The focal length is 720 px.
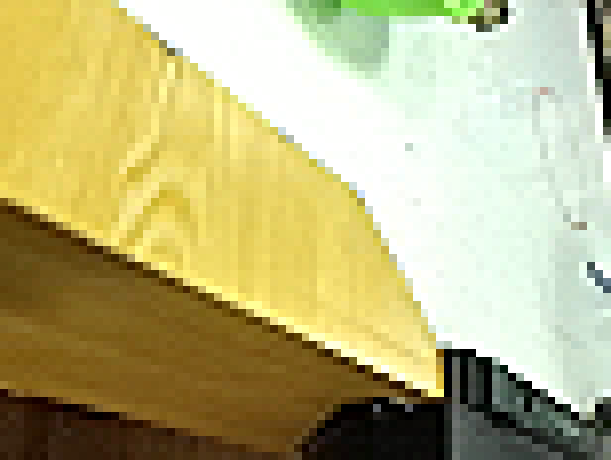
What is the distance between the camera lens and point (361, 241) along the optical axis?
25.7 cm

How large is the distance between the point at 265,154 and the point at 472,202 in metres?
0.22

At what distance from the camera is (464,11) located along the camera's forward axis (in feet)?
0.95

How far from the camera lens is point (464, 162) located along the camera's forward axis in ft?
1.36

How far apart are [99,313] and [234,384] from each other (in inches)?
3.09

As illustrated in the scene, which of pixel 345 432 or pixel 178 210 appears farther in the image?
pixel 345 432

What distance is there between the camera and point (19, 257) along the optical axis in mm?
173

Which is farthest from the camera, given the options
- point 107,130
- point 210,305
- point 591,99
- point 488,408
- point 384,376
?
point 591,99

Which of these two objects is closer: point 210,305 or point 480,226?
point 210,305

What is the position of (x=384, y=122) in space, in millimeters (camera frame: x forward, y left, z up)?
(341, -37, 50)

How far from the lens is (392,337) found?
0.850 feet

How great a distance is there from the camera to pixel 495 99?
49.5 cm

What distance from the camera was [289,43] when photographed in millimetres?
284

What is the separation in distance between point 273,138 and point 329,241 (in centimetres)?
3.9

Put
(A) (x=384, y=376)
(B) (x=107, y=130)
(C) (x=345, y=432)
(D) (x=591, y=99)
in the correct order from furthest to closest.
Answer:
(D) (x=591, y=99)
(C) (x=345, y=432)
(A) (x=384, y=376)
(B) (x=107, y=130)

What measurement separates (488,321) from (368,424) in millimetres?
122

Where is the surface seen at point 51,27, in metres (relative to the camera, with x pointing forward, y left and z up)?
(0.167, 0.058, 0.046)

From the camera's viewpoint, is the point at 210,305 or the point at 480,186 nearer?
the point at 210,305

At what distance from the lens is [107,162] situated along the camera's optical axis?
0.17 metres

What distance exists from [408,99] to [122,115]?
220 millimetres

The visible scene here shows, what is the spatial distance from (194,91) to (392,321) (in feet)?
0.37

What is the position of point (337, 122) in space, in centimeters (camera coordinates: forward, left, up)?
(30.0, -1.3, 4.4)

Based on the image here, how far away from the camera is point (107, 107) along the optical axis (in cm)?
17.5
